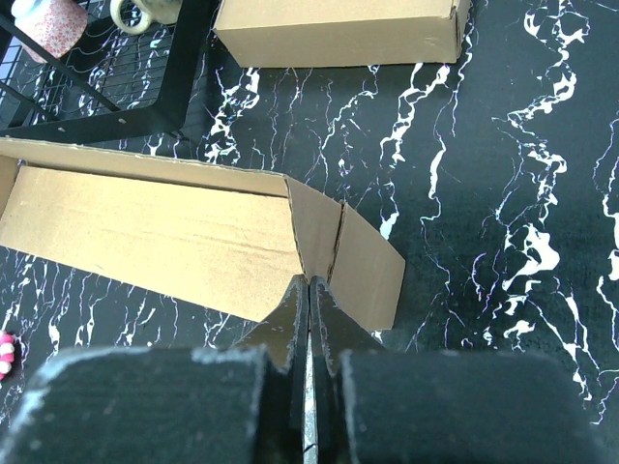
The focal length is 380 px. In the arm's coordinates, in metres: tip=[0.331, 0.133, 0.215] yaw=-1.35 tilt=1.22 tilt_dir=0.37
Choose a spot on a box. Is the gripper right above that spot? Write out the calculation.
Box: at (265, 33)
Going straight down, the gripper lands at: (394, 324)
Offset right in the picture ≈ -0.105 m
Offset up in the picture ≈ 0.302 m
Picture right, in the arm's axes = (cos(yaw), sin(yaw)) = (cos(-1.35), sin(-1.35)) = (0.219, -0.976)
Picture up, in the arm's axes = (-sin(yaw), cos(yaw)) = (0.976, 0.219)
Move = offset right × picture right + offset up × picture up = -0.105 × (0.219, -0.976) + 0.302 × (0.976, 0.219) = (0.272, 0.169) m
New position = tip + move = (0.331, 0.133) + (0.272, 0.169) = (0.603, 0.302) m
Distance to move = √(0.272² + 0.169²) = 0.320 m
Lined up (within 0.02 m)? 0.320 ≥ 0.02, so no
